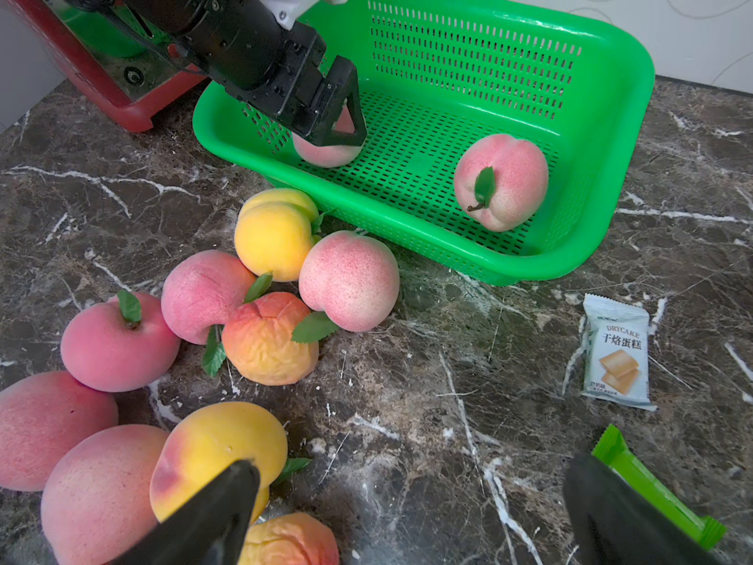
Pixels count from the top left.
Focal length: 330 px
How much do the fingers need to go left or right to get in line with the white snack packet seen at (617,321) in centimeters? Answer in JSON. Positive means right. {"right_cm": 17.1}
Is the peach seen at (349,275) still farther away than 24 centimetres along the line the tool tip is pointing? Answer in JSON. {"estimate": false}
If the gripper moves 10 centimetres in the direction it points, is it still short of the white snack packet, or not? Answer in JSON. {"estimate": true}
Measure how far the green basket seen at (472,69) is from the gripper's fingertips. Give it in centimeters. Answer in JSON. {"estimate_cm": 40.5}
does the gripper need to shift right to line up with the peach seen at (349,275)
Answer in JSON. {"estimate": false}
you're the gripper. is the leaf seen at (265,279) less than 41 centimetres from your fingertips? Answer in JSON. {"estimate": true}
